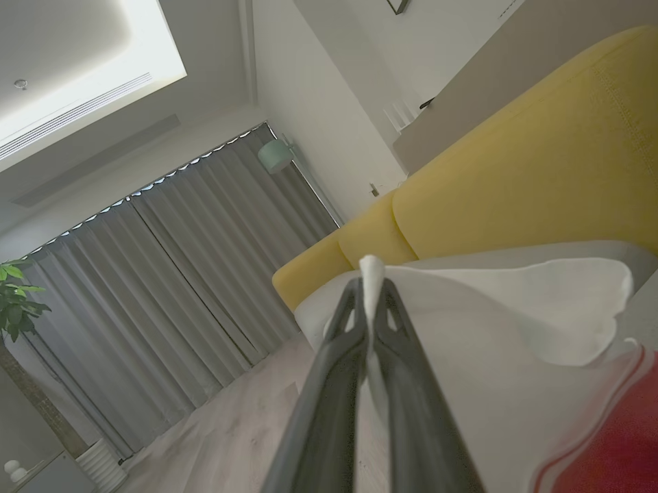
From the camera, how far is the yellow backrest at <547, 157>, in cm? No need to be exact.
68 cm
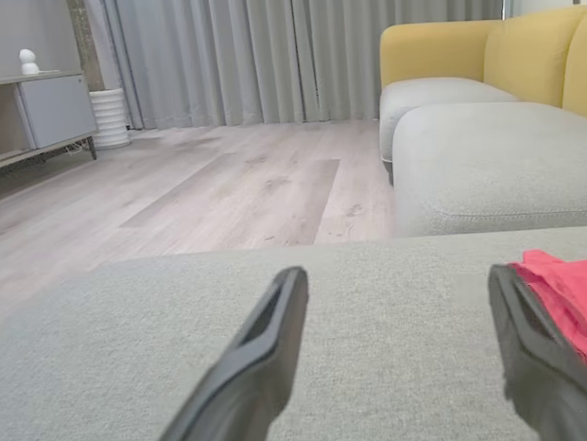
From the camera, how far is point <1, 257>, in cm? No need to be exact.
164 cm
